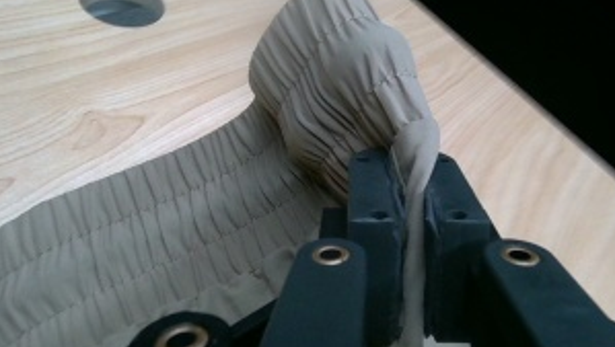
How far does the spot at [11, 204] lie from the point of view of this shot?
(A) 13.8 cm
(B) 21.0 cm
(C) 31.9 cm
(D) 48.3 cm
B
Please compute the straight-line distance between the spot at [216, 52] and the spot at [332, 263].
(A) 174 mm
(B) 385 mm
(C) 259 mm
C
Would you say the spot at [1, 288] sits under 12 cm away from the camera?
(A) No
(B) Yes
A
